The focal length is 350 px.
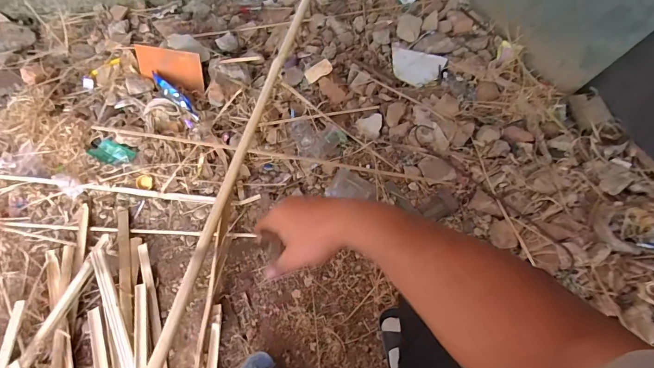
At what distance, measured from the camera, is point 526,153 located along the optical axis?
866 millimetres

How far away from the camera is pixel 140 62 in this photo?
1.00 meters

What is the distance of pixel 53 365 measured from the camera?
2.367 feet

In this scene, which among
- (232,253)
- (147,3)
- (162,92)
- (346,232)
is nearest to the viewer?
(346,232)

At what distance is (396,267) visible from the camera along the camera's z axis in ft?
1.09

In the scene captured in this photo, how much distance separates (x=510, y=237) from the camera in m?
0.78

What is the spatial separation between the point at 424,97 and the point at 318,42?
1.228 feet

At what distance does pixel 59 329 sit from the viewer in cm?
74.7

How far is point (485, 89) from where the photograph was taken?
101.6 cm

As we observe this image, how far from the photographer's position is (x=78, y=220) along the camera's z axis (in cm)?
87.1

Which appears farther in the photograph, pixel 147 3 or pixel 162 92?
pixel 147 3

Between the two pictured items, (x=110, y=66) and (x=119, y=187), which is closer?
(x=119, y=187)

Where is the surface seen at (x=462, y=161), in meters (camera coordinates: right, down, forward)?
(0.338, -0.056, 0.877)

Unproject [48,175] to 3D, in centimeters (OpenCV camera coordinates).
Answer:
(-71.2, -2.1, 89.7)

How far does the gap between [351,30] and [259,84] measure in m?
0.35

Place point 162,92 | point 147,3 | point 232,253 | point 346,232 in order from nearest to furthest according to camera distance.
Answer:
point 346,232, point 232,253, point 162,92, point 147,3

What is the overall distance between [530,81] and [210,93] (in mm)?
896

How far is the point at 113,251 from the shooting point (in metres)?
0.84

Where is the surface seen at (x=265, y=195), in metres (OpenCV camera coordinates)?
(-0.154, 0.030, 0.879)

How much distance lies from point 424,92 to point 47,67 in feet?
3.62

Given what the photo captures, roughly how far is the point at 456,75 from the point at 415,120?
0.22m

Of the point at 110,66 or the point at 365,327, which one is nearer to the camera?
the point at 365,327

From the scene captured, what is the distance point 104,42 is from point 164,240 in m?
0.70
